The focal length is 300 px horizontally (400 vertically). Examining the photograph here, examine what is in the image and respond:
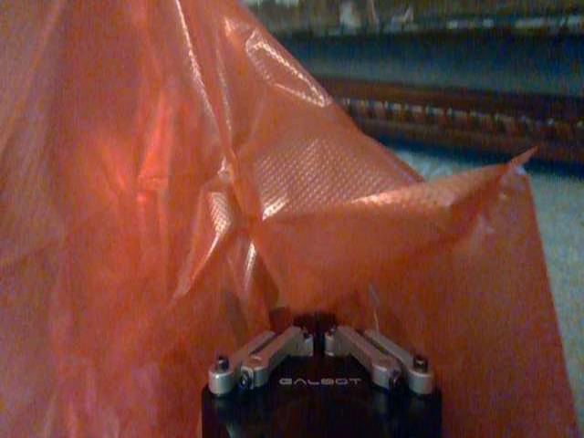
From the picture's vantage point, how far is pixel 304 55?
639mm

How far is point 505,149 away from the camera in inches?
21.31
